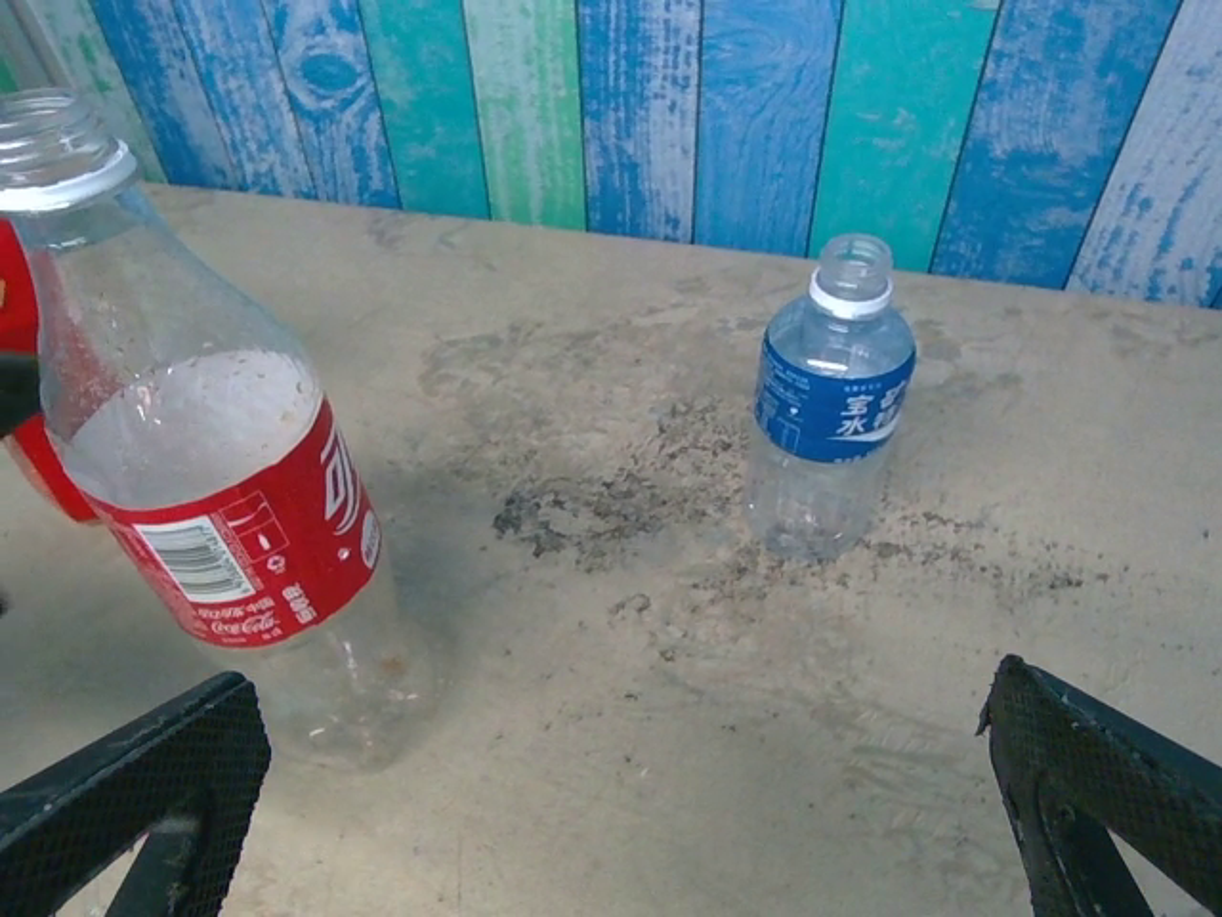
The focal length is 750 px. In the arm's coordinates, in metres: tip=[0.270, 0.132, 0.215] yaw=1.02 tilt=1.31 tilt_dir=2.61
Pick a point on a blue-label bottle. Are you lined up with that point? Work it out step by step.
Blue-label bottle: pixel (835, 409)
Where the gripper would land if lowered vertically: below the picture
Error right in the picture ≈ 0.081 m
Error up in the picture ≈ 0.188 m
Picture right, in the arm's axes = (cos(yaw), sin(yaw)) = (cos(1.02), sin(1.02)) = (0.523, 0.852)
Picture up, in the arm's axes = (-sin(yaw), cos(yaw)) = (-0.852, 0.523)
Move = error right × picture right + error up × picture up = 0.081 × (0.523, 0.852) + 0.188 × (-0.852, 0.523) = (-0.118, 0.167) m
Target = tip + move = (0.270, 0.132) + (-0.118, 0.167) = (0.152, 0.299) m
Length of the move = √((-0.118)² + 0.167²) = 0.204 m
Lined up (within 0.02 m)? 0.204 ≥ 0.02, so no
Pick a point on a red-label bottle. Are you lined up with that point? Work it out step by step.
Red-label bottle: pixel (212, 480)
Where the gripper would land if lowered vertically: below the picture
Error right in the picture ≈ -0.109 m
Error up in the picture ≈ 0.087 m
Picture right, in the arm's axes = (cos(yaw), sin(yaw)) = (cos(1.02), sin(1.02)) = (0.523, 0.852)
Picture up, in the arm's axes = (-sin(yaw), cos(yaw)) = (-0.852, 0.523)
Move = error right × picture right + error up × picture up = -0.109 × (0.523, 0.852) + 0.087 × (-0.852, 0.523) = (-0.131, -0.047) m
Target = tip + move = (0.270, 0.132) + (-0.131, -0.047) = (0.139, 0.085) m
Length of the move = √((-0.131)² + (-0.047)²) = 0.139 m
Lined up (within 0.02 m)? 0.139 ≥ 0.02, so no
